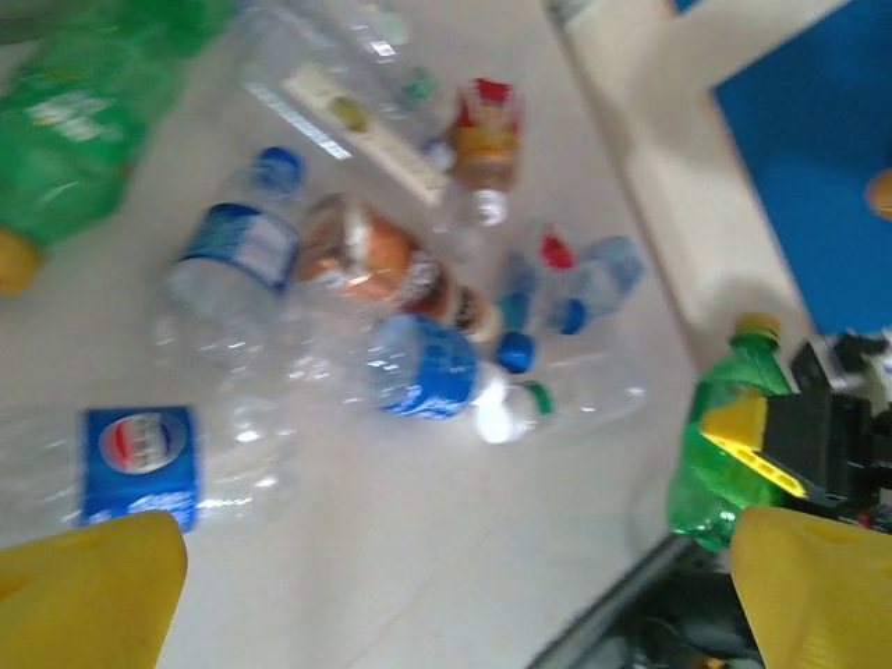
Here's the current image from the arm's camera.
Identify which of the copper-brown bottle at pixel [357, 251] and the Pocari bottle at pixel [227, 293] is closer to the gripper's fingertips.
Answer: Pocari bottle
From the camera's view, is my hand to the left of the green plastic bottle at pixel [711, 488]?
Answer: Yes
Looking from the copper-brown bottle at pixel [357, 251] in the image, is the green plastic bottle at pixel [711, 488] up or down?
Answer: down
